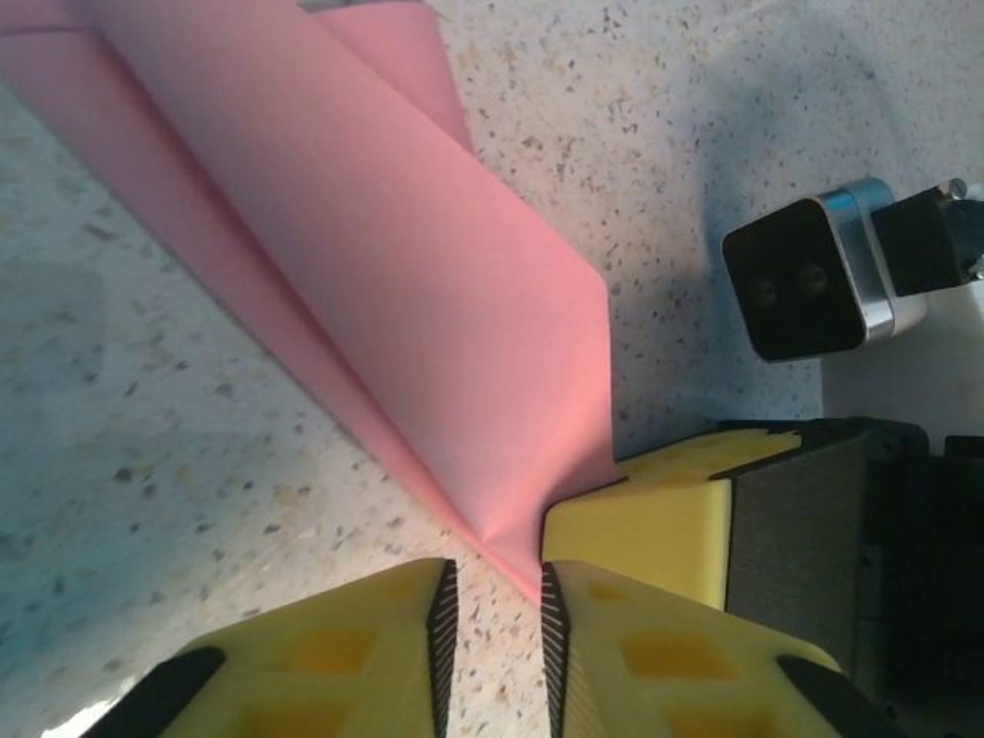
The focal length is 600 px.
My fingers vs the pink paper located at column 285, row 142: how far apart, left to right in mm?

Left by 38mm.

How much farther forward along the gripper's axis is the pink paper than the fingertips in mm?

42mm.

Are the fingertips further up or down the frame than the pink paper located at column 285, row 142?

Down.

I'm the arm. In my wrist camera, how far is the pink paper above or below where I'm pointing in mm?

Up by 61mm.

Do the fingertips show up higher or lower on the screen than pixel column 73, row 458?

Lower.

